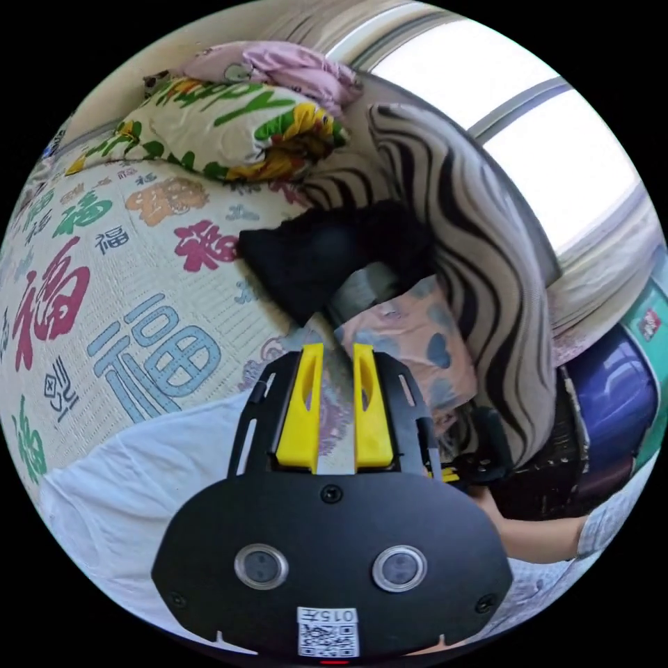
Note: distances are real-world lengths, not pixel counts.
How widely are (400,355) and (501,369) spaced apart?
7.28 inches

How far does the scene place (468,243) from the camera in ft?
0.822

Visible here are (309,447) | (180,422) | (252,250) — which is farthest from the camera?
(252,250)

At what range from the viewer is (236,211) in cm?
29.0

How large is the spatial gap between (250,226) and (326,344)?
25.2cm

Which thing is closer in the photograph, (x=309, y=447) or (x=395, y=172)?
(x=309, y=447)

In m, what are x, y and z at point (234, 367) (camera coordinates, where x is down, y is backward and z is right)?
(0.028, -0.193, -0.111)

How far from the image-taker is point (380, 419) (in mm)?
73

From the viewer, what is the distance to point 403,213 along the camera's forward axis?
0.933 feet

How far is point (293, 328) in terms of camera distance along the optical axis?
10.14 inches

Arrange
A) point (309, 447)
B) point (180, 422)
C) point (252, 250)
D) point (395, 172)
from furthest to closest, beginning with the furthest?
point (395, 172) > point (252, 250) > point (180, 422) > point (309, 447)

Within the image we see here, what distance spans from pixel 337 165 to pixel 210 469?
2.124 ft

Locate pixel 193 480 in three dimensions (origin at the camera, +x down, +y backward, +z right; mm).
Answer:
(127, -121, -131)

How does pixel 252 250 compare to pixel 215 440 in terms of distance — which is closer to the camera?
pixel 215 440

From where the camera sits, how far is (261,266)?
0.801 ft

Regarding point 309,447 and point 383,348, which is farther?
point 383,348

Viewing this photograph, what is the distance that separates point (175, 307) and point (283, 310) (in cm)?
13.9

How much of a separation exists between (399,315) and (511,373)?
0.218 meters

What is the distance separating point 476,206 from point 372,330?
0.277 meters

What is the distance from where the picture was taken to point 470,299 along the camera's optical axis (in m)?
0.276

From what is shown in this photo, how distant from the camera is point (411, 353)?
26.0 centimetres

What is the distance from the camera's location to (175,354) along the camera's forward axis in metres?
0.159

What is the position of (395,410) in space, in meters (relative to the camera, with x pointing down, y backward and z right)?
(0.029, -0.077, 0.025)
